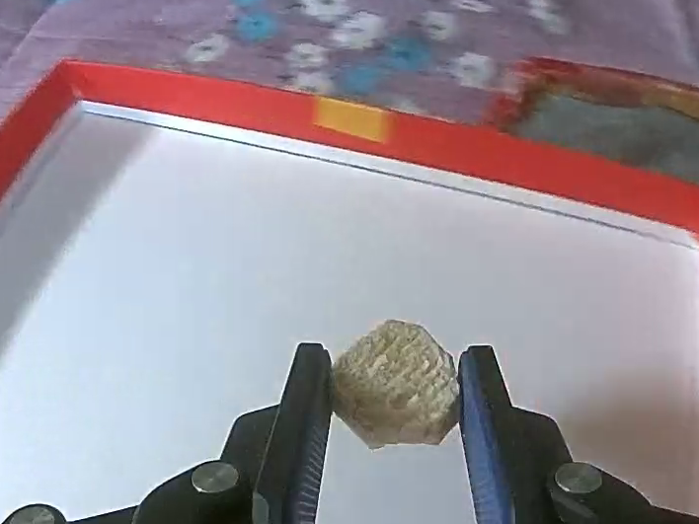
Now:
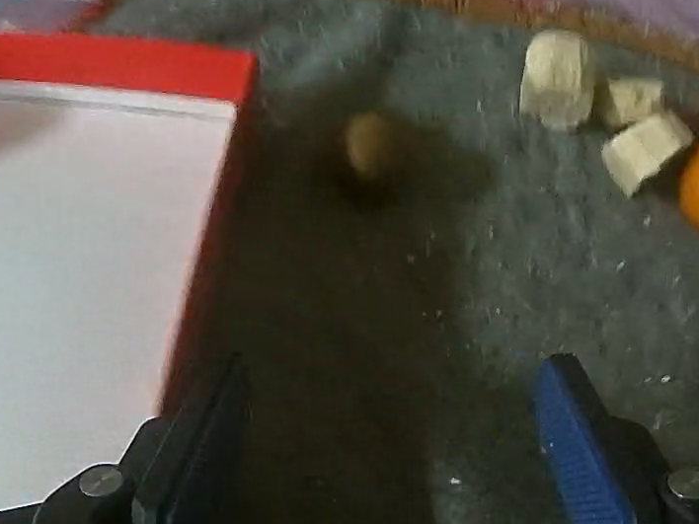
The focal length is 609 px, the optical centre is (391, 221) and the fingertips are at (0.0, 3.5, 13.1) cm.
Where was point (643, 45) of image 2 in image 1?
out of view
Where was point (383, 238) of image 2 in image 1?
out of view
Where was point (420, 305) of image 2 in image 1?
out of view
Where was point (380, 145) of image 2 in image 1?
out of view
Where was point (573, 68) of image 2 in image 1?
out of view
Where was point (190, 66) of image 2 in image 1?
[668, 196]
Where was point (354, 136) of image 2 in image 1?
out of view
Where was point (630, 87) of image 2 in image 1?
out of view
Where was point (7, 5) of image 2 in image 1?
[394, 80]
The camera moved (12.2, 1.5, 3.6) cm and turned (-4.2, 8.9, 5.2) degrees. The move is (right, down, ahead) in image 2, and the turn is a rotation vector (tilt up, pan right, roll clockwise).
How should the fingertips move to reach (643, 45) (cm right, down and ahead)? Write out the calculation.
In image 1: out of view, so can't triangulate
Estimated depth ≈ 24.2 cm
Right of the camera ≈ 11.0 cm
Down from the camera ≈ -7.7 cm
Offset = (right, down, depth) − fingertips = (11.0, -7.7, 24.2) − (0.0, 3.5, 13.1) = (11.0, -11.2, 11.1) cm
Would closing now pinch that exact spot? no
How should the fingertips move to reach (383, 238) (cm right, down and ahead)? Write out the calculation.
In image 1: out of view, so can't triangulate
Estimated depth ≈ 17.8 cm
Right of the camera = (x − centre x) × depth / focal length = (383 − 391) × 17.8 / 609 = -0.2 cm
Down from the camera = (y − centre y) × depth / focal length = (238 − 221) × 17.8 / 609 = 0.5 cm
Offset = (right, down, depth) − fingertips = (-0.2, 0.5, 17.8) − (0.0, 3.5, 13.1) = (-0.2, -3.0, 4.7) cm
Would closing now pinch that exact spot? no
